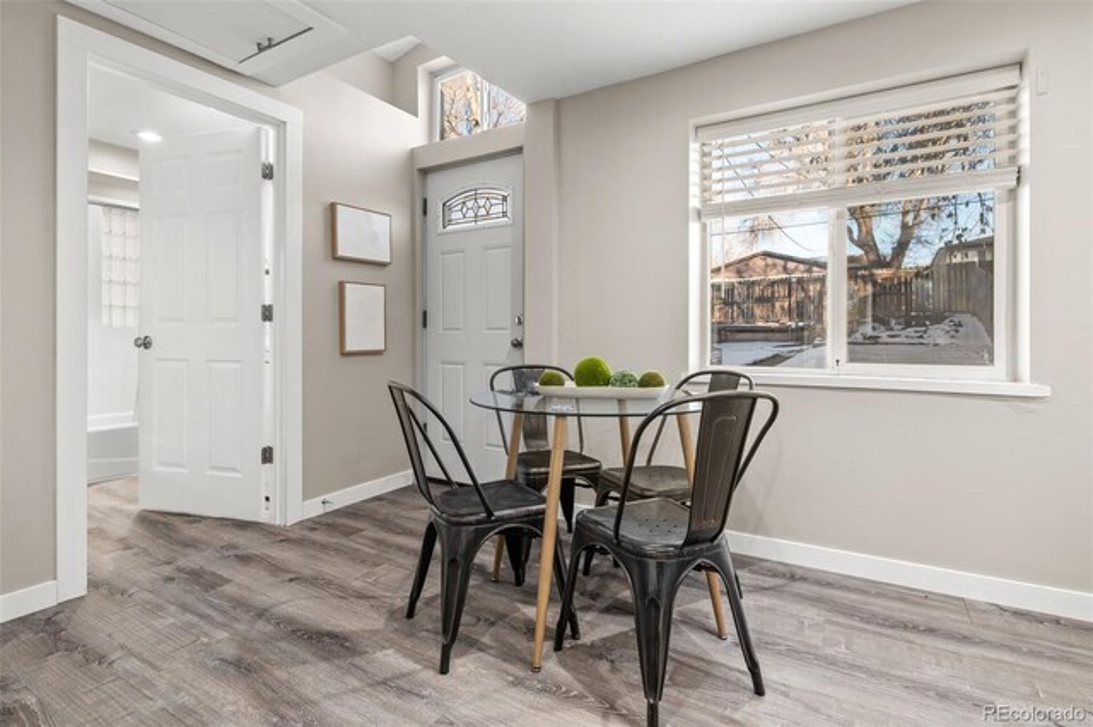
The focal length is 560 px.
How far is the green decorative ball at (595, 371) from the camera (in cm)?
218.0
